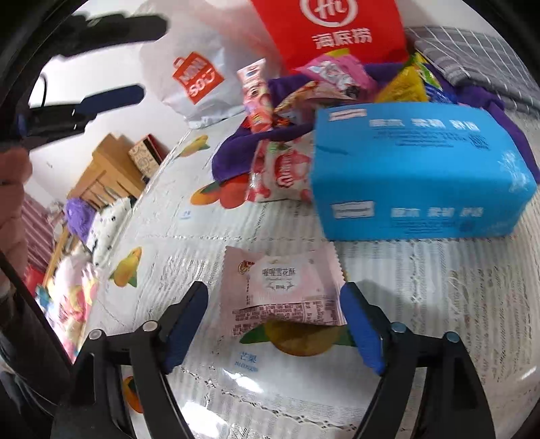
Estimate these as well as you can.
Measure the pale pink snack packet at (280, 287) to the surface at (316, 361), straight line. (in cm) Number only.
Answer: 5.0
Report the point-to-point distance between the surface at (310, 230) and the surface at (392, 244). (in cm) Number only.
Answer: 6.2
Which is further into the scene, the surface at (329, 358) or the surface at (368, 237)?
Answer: surface at (368, 237)
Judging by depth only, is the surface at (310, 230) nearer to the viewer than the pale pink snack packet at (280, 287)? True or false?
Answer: false
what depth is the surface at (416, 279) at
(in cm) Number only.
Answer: 10.3
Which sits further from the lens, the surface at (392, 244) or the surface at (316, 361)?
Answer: surface at (392, 244)
